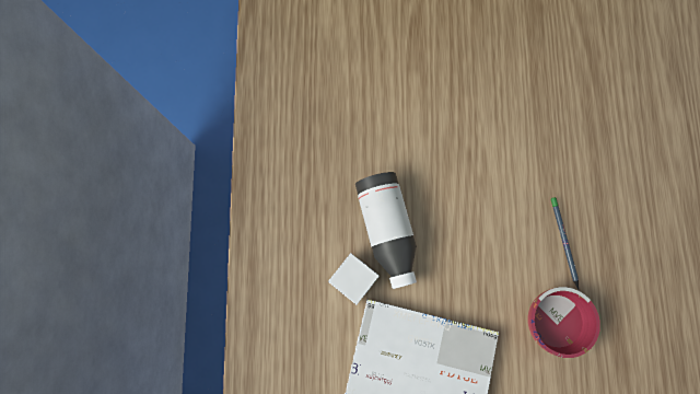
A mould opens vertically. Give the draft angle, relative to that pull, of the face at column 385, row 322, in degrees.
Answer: approximately 90 deg
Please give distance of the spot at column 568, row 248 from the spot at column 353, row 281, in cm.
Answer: approximately 27.7 centimeters
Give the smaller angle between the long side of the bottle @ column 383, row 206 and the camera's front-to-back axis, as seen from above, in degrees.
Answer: approximately 14 deg
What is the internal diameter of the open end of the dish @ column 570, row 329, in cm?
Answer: approximately 7.4 centimeters
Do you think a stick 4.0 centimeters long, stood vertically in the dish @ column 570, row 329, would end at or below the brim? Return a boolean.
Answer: false
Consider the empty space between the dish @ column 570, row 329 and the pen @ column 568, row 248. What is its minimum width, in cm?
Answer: approximately 1.1 centimeters
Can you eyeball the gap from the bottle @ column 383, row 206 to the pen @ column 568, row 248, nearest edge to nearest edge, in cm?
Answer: approximately 18.9 centimeters
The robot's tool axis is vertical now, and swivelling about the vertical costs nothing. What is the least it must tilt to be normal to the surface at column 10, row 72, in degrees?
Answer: approximately 90 deg
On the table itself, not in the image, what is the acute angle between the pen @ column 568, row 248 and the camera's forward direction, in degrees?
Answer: approximately 10 deg
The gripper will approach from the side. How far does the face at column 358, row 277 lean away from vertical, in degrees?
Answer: approximately 90 deg
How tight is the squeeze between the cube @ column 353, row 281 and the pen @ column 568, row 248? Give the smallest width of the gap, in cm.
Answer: approximately 24.0 centimeters
